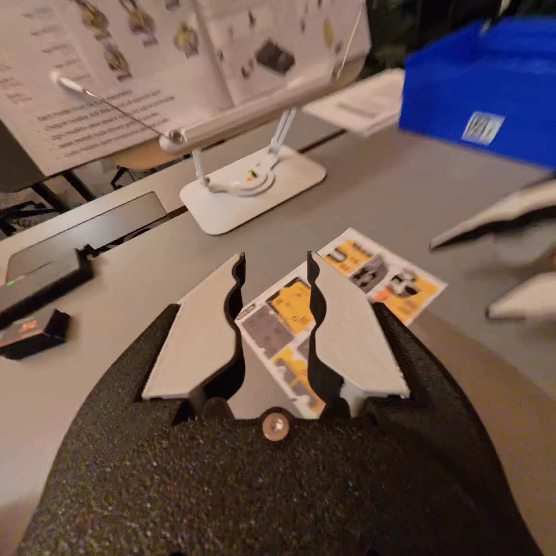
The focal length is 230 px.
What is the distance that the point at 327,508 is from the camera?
41 millimetres

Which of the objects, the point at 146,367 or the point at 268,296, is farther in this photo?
the point at 268,296

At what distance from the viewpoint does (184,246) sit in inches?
13.35

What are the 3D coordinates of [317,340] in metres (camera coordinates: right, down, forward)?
(0.013, 0.021, 0.078)

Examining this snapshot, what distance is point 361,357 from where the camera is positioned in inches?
2.83

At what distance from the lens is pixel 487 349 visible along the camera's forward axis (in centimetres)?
20.2

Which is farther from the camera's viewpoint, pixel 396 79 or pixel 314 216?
pixel 396 79

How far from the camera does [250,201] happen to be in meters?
0.373

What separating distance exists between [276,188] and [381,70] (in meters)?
2.902

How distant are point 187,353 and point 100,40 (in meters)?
0.273

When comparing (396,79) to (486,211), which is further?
(396,79)

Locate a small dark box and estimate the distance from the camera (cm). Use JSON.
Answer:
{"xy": [33, 334], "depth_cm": 25.4}

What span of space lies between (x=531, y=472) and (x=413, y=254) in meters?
0.195

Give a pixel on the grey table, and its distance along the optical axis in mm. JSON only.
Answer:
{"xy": [135, 285], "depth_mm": 308}

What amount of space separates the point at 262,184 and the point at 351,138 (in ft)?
0.692

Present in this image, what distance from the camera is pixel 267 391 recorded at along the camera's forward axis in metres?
0.209

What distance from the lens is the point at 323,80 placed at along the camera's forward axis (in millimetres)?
254

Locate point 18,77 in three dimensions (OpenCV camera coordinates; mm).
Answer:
(-202, -156, 182)

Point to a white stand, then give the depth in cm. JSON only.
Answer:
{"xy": [252, 192], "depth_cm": 37.7}

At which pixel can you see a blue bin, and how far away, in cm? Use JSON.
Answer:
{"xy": [481, 87], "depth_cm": 31.7}

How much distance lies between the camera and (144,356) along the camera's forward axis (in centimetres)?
7.2

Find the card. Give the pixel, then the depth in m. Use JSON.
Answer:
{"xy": [291, 307], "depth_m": 0.255}
